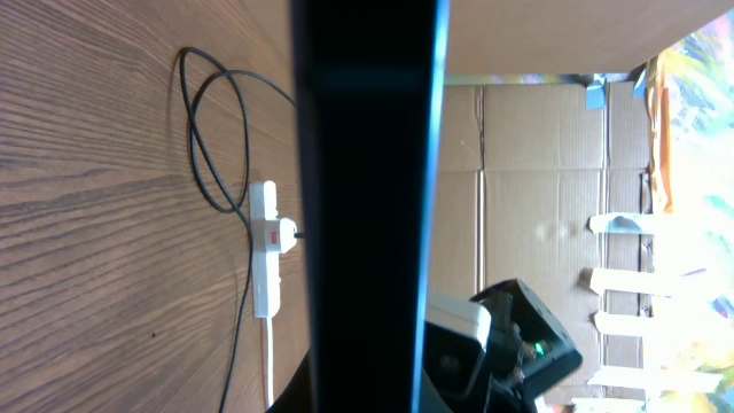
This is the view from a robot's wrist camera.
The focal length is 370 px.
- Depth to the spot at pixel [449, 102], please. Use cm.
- roughly 92.5 cm
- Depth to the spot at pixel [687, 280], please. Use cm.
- roughly 91.1 cm
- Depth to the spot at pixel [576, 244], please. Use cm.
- roughly 92.4 cm
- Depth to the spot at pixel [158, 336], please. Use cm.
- roughly 32.6 cm
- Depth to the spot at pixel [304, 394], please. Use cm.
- roughly 7.1 cm
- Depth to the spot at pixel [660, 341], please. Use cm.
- roughly 92.5 cm
